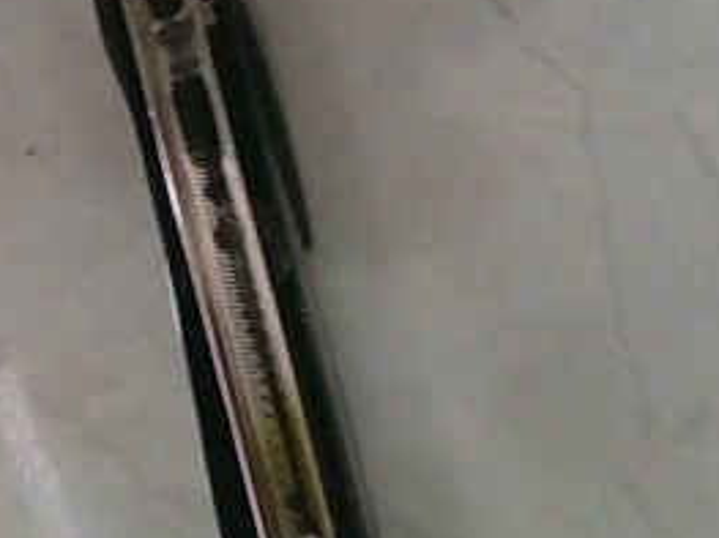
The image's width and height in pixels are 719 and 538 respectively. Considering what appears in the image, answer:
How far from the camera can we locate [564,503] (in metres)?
0.199

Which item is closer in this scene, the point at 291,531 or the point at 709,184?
the point at 291,531

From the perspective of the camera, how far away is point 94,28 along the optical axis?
0.720 ft

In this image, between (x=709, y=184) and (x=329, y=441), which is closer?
(x=329, y=441)

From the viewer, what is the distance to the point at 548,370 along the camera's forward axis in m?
0.202

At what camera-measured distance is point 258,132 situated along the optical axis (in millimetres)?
185

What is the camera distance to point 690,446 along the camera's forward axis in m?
0.197

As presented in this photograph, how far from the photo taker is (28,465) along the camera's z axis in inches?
8.38

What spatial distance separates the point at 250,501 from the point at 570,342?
64 millimetres

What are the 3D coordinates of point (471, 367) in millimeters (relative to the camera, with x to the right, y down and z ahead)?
(20, 18, 203)

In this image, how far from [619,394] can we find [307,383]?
2.23 inches

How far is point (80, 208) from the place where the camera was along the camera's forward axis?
0.216 meters

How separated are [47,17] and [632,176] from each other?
121 millimetres

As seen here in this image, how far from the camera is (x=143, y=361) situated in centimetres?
21.2

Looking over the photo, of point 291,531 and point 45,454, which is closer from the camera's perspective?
point 291,531

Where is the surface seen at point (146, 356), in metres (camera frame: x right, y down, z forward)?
(-0.042, 0.017, 0.212)

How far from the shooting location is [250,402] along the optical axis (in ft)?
0.592

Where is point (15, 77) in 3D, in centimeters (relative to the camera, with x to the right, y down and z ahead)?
(-7.4, -4.1, 22.1)

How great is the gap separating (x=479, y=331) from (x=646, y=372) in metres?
0.029

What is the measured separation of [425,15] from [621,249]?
2.24 inches
